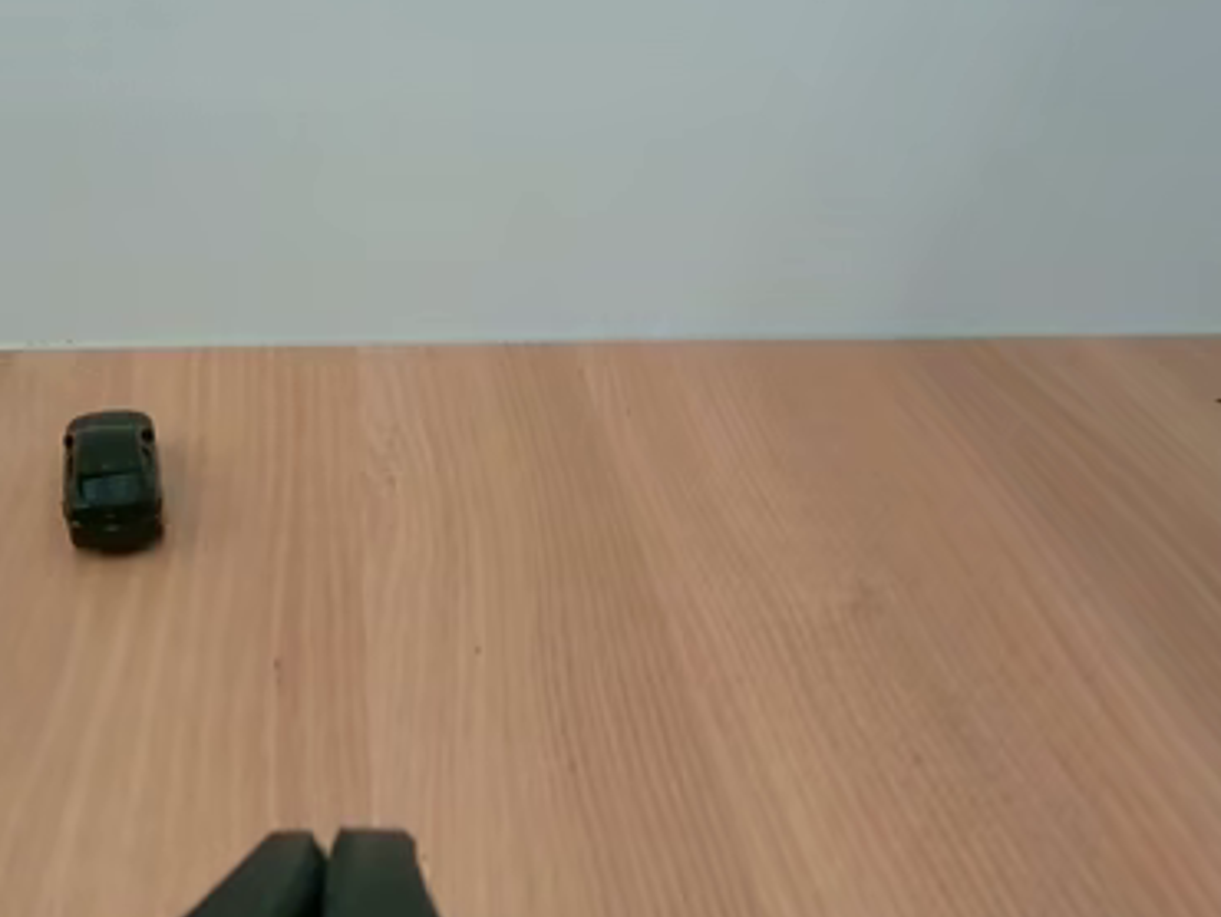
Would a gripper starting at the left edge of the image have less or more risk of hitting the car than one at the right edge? more
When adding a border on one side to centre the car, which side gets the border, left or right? left
